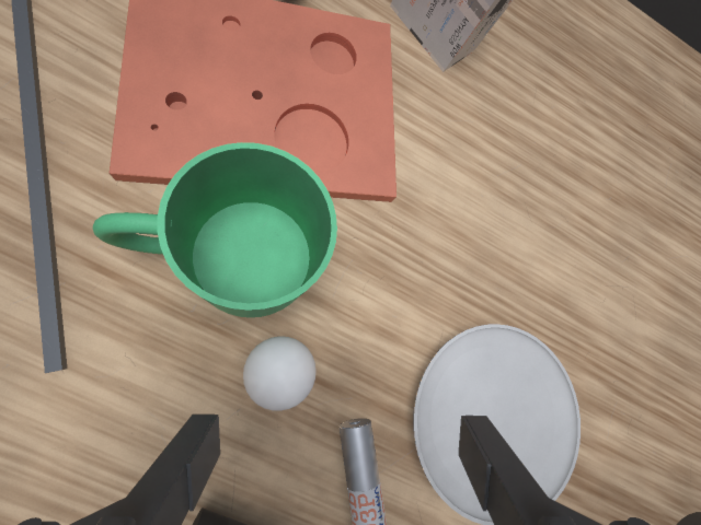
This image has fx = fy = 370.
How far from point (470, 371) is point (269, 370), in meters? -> about 0.152 m
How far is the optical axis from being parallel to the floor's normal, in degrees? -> about 18°
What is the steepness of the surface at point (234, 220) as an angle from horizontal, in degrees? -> about 0°
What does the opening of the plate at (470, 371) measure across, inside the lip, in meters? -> about 0.130 m
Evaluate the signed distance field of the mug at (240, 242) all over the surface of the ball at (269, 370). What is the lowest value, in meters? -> about 0.014 m
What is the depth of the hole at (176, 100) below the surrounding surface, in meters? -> about 0.011 m
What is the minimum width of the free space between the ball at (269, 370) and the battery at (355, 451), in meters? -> about 0.032 m
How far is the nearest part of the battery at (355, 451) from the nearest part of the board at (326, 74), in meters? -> about 0.154 m
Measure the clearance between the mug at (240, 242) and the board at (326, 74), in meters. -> about 0.007 m
